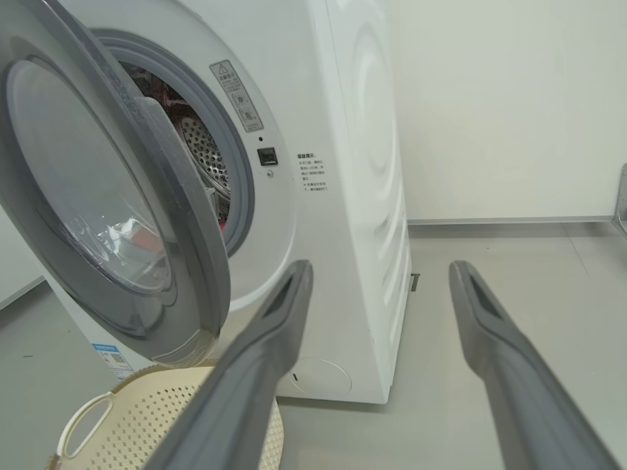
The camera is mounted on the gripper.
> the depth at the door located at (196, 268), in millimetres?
That's 326 mm.
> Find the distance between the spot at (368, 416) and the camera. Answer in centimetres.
I'd estimate 60.1 cm.
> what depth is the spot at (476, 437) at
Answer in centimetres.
51.1 cm from the camera.
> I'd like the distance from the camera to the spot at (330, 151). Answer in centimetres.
40.2 cm.
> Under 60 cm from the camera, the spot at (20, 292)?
No
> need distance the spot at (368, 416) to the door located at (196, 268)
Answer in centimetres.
~45.0 cm
